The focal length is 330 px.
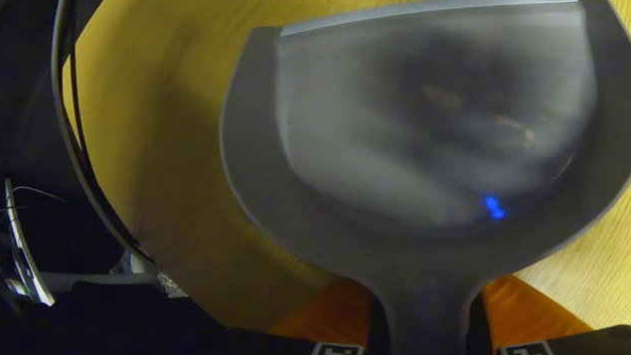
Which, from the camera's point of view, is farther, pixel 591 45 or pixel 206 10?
pixel 206 10

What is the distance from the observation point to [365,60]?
15.7 cm

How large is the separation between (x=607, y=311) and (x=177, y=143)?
28.8 cm

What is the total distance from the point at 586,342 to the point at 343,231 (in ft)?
0.367

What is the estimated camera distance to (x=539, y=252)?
9.3 cm

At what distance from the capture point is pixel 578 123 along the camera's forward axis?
0.352 feet

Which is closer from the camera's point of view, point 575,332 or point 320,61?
point 575,332

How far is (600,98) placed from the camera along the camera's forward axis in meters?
0.099

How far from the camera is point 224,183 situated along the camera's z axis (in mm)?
202

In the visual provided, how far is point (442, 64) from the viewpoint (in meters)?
0.138

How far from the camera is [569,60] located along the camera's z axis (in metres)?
0.107

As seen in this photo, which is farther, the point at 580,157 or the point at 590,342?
the point at 580,157

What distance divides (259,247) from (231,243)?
22 mm

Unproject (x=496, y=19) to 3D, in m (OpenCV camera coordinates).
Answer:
(0.085, -0.088, 0.122)

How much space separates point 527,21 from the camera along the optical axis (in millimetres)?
114

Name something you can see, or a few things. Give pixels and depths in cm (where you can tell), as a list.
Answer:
- dustpan (432, 127): 14.1 cm
- black cable (69, 56)

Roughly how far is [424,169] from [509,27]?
3.62 inches

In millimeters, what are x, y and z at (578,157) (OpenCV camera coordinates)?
(113, -6, 107)
